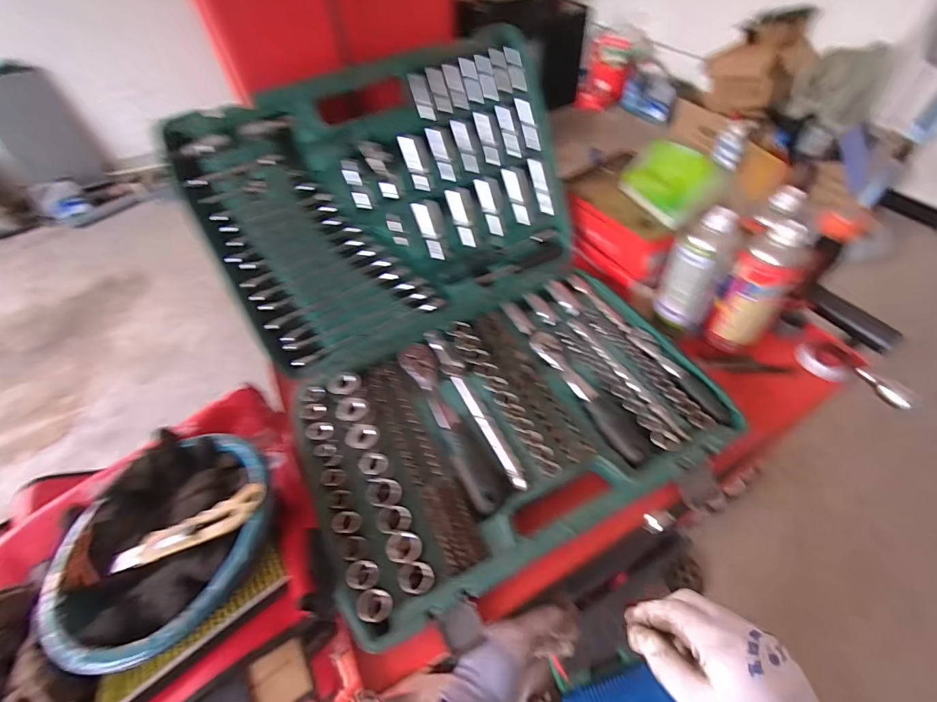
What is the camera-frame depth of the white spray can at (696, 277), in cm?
50.3
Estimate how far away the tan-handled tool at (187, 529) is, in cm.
39.5
